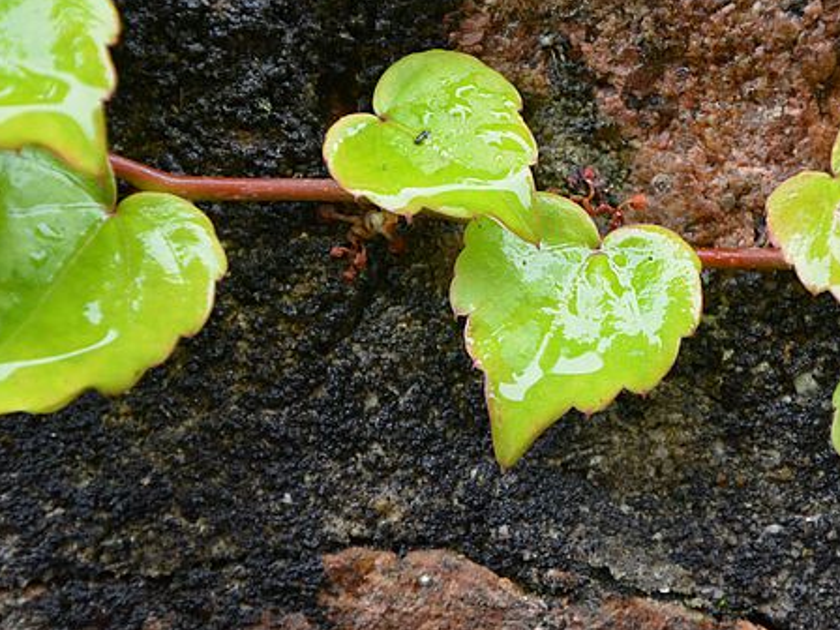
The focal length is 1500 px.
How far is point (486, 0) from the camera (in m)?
0.209
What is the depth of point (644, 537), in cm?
21.2
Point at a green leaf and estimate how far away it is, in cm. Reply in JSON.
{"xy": [51, 284], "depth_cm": 18.2}
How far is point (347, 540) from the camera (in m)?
0.212
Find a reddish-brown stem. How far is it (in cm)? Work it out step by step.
Pixel: (229, 186)
Edge pixels: (113, 171), (351, 195)
Size in the image = √((351 - 113)² + (195 - 171)²) = 239 px
Real size ≈ 3.2 cm
Depth = focal length × real size / size in the image = 1500 × 3.2 / 239 = 20.1 cm
